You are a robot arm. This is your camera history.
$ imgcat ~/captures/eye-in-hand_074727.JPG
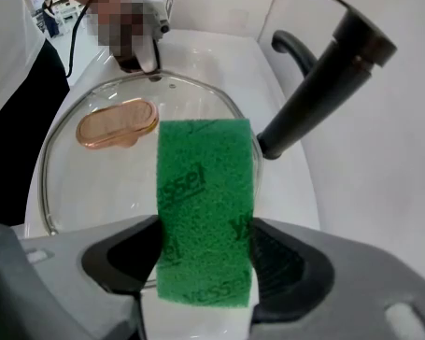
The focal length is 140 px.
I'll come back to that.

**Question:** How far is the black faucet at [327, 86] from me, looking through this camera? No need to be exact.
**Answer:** 3 in

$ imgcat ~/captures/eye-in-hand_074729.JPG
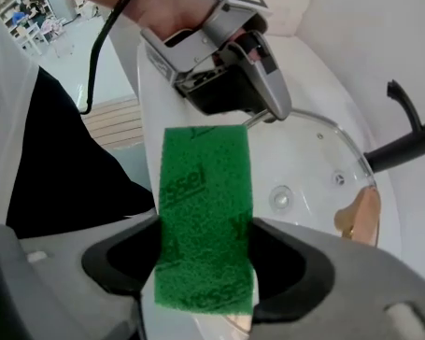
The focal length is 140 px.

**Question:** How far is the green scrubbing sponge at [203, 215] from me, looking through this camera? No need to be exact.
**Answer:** 4 in

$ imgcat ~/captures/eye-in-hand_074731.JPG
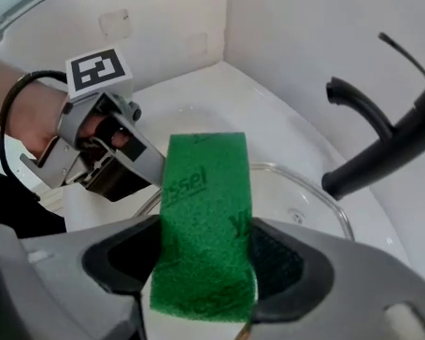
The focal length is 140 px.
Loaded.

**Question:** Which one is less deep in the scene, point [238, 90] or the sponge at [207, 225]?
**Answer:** The sponge at [207, 225]

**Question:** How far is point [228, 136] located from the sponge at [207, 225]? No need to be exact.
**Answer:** 3 in

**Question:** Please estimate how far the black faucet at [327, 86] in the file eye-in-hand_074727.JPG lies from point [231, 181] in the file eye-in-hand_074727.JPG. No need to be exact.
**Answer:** 4 in

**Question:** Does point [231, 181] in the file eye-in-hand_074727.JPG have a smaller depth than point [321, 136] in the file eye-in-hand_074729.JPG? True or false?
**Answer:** True

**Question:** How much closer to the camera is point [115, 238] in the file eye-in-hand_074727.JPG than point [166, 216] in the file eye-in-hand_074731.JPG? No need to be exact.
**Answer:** 1 in

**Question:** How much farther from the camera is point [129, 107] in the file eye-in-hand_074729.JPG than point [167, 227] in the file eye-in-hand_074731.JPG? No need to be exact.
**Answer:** 35 in

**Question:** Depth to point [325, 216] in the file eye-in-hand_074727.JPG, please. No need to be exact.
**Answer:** 7 in

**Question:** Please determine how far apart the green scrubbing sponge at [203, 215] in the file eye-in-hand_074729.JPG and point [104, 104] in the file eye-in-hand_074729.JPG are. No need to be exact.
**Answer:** 57 in

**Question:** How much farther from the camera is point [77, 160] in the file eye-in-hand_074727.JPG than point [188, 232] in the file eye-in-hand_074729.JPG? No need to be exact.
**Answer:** 2 in

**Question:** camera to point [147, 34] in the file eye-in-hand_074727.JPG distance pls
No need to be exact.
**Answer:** 6 in

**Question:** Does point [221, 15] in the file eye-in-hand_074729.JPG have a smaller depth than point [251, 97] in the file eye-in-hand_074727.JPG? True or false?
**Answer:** True

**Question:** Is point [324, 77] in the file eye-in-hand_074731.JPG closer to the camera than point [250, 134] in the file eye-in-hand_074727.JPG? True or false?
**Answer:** False

